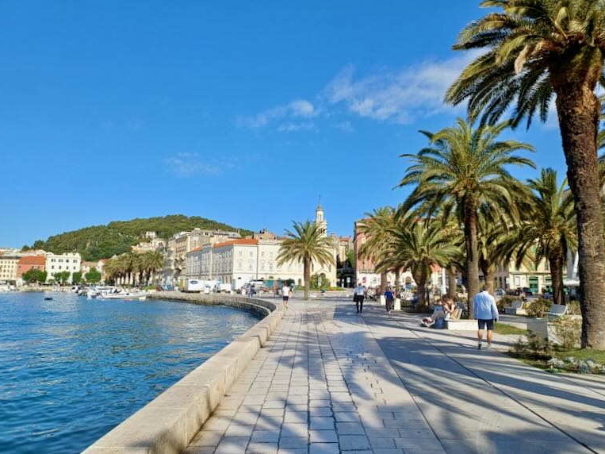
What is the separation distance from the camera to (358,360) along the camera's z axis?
967cm

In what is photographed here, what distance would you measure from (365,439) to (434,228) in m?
22.8

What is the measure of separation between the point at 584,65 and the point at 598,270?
4.56 m

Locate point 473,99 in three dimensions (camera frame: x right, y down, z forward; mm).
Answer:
(5041, -3744, 13546)

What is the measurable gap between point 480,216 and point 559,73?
1190 centimetres

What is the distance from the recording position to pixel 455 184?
1787 centimetres

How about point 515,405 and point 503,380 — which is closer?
point 515,405

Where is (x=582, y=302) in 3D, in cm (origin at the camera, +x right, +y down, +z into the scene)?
(629, 168, 1032)

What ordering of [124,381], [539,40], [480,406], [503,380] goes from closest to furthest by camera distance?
[480,406] < [503,380] < [539,40] < [124,381]

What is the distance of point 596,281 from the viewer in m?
10.1

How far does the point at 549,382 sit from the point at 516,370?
112 cm

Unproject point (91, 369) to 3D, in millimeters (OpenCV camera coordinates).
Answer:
(-6798, 4590, 14984)

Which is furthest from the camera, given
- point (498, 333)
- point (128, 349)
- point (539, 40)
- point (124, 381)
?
point (128, 349)

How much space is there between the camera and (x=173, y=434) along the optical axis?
4.15 meters

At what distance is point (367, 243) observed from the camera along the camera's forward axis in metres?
39.5

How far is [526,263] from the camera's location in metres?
38.4

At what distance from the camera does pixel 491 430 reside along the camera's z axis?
4.97 m

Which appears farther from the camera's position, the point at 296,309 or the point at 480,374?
the point at 296,309

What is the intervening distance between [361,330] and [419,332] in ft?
6.35

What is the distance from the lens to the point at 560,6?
33.7 ft

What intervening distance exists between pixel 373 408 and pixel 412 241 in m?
20.8

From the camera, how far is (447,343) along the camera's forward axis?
12.5 m

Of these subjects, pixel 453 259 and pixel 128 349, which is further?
pixel 453 259
